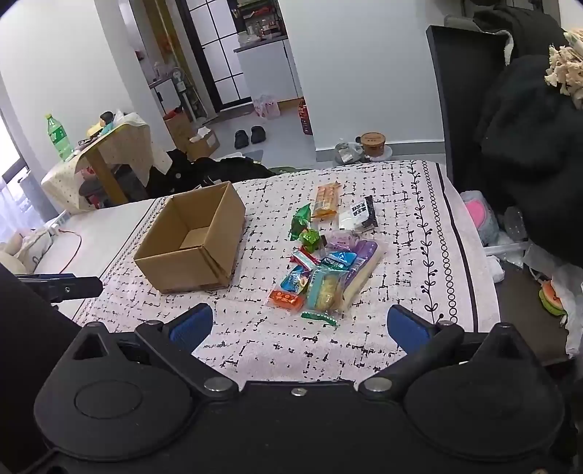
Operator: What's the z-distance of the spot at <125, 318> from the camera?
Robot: 17.1 in
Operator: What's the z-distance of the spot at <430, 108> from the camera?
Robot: 48.4 in
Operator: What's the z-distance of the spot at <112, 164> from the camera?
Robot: 50.0 in
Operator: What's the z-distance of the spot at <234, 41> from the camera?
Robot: 95.6 in
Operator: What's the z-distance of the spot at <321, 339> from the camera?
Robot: 12.4 in
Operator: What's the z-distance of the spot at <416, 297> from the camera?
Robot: 13.1 in
